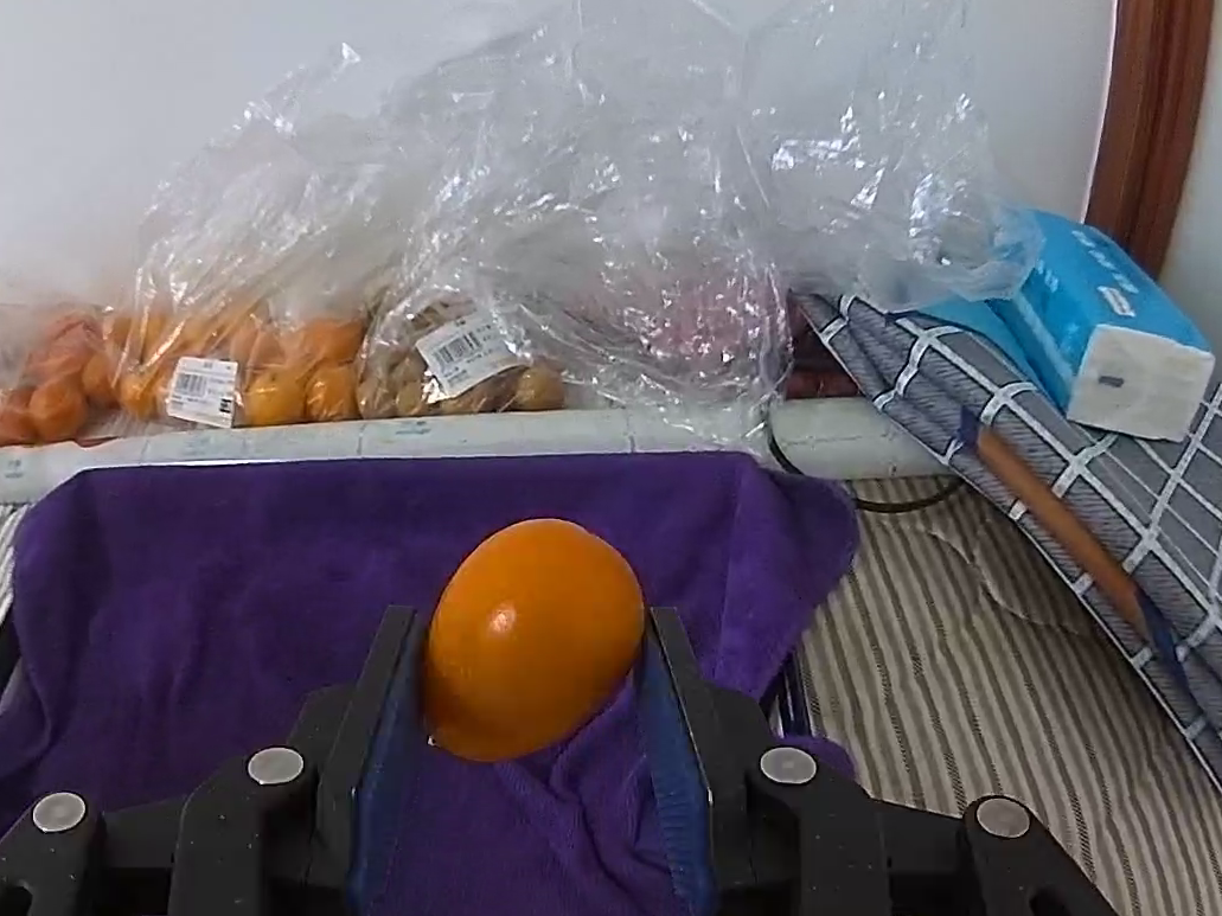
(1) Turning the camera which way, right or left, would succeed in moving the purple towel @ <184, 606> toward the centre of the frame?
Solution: Left.
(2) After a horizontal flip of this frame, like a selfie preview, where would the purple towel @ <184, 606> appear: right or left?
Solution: Right.
